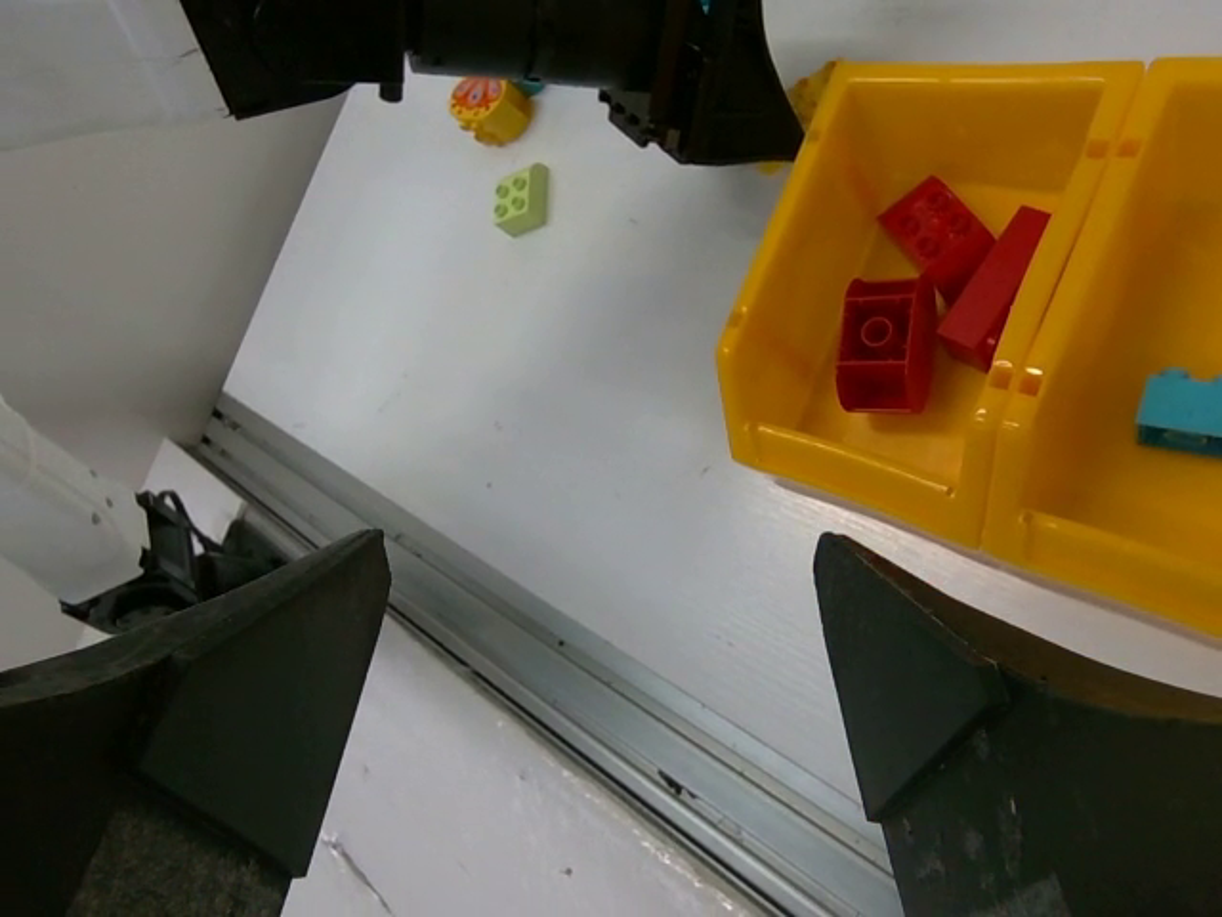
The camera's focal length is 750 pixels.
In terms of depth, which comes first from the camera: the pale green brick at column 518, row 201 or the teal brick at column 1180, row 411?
the teal brick

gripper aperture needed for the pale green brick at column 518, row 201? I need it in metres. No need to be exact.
0.04 metres

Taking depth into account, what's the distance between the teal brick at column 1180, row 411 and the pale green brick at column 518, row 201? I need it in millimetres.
407 millimetres

